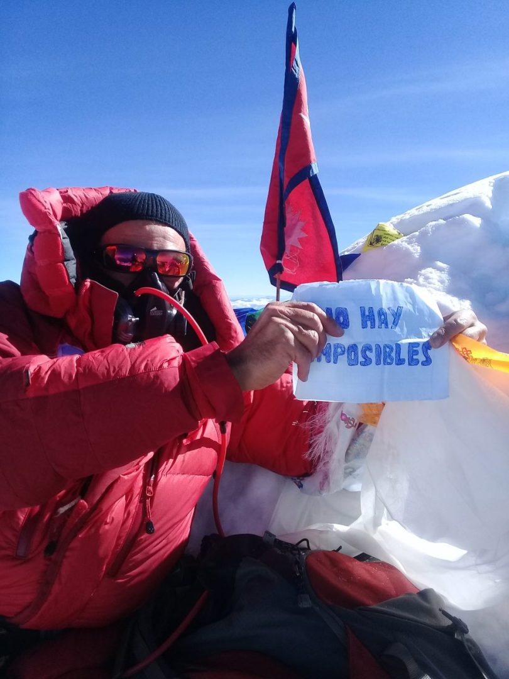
Between the mirrored sunglasses at column 144, row 259 and the spot at pixel column 508, row 554, how far is it?
about 24 inches
If you stretched a string from the spot at pixel column 88, row 247 straight to the red oxygen hose at column 222, row 424, how long would it be?
about 14 inches
Find the distance between the oxygen mask regulator at column 147, row 312 and the jacket hood at column 89, row 294.
about 4 inches
I need to know if the mirrored sunglasses is closer than 58 inches to the camera.
yep
